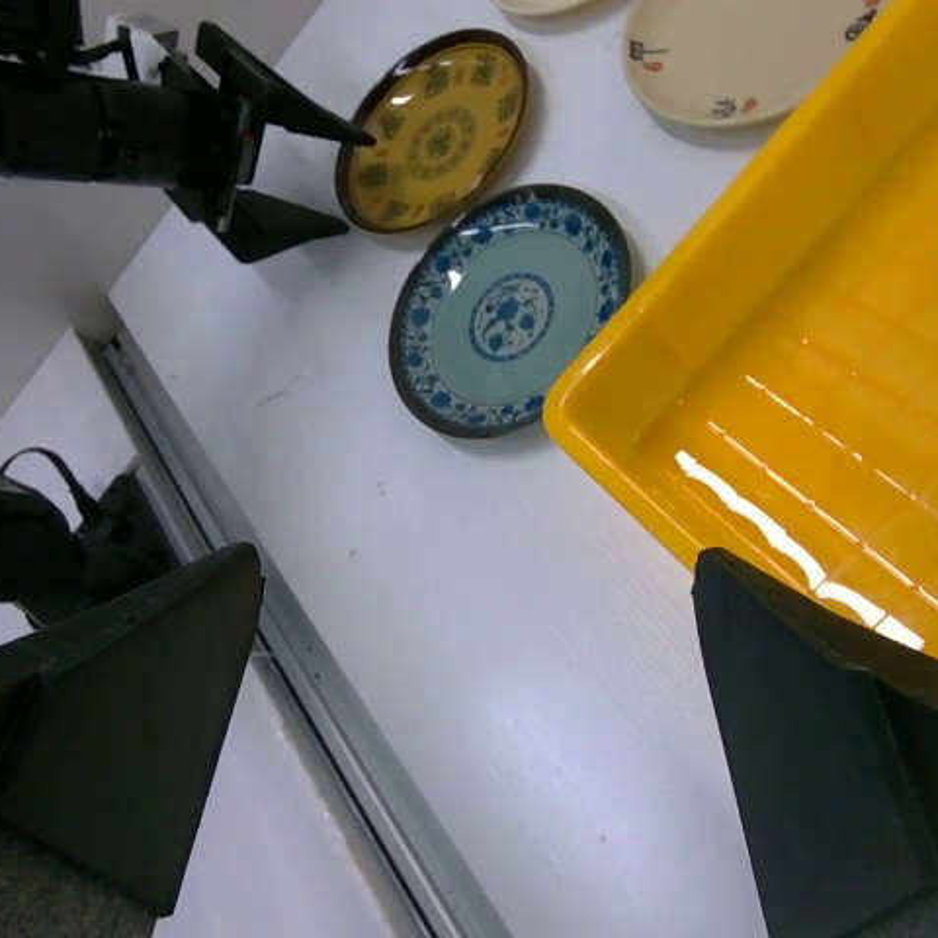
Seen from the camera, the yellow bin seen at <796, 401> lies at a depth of three hundred thirty-four millimetres.
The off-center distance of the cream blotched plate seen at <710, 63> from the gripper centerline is one hundred fifteen millimetres to the right.
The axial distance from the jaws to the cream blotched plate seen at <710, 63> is three hundred forty-nine millimetres.
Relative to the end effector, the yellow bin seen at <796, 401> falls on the right.
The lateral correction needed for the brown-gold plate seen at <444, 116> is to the left.
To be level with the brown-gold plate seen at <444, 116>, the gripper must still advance four hundred twenty-one millimetres.
